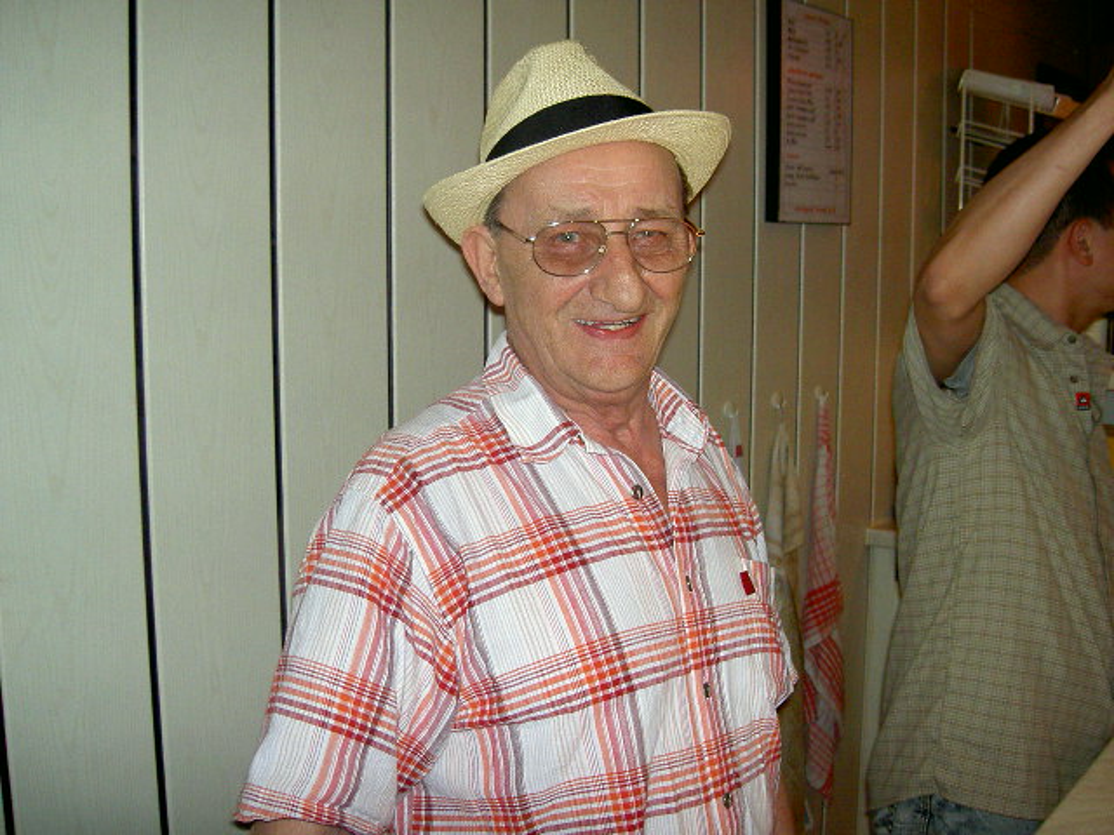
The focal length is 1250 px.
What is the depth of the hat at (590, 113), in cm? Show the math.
Endpoints: (424, 195), (731, 139)
Physical size ~ 26.2 cm
Size in the image = sqrt((731 - 424)**2 + (195 - 139)**2) = 312 px
Distance = focal length * physical size / size in the image = 1250 * 26.2 / 312 = 105.0 cm
